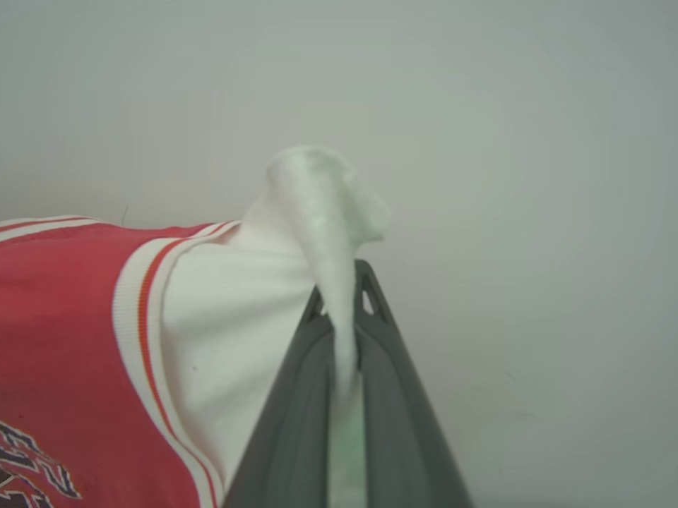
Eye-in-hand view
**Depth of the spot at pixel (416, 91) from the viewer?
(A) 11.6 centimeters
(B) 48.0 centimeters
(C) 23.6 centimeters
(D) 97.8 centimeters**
C

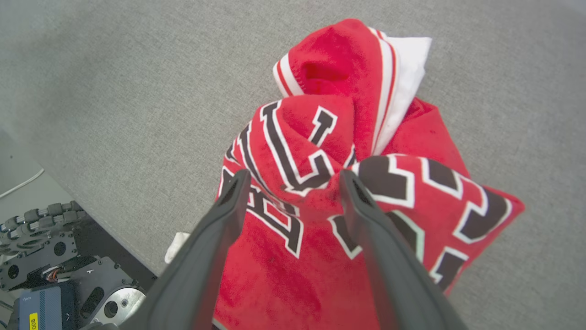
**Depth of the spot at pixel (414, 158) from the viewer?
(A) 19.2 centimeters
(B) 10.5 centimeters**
B

